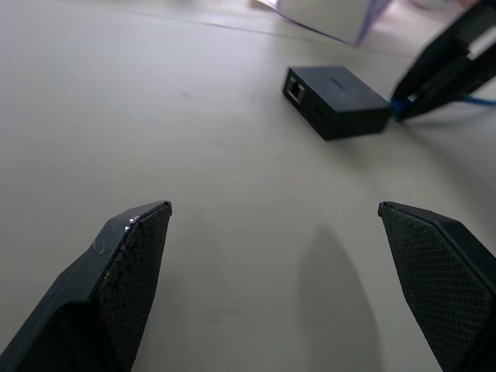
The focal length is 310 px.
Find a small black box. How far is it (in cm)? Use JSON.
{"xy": [335, 101], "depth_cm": 17.5}
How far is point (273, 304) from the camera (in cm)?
10.5
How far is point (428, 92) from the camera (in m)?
0.186
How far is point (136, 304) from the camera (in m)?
0.071
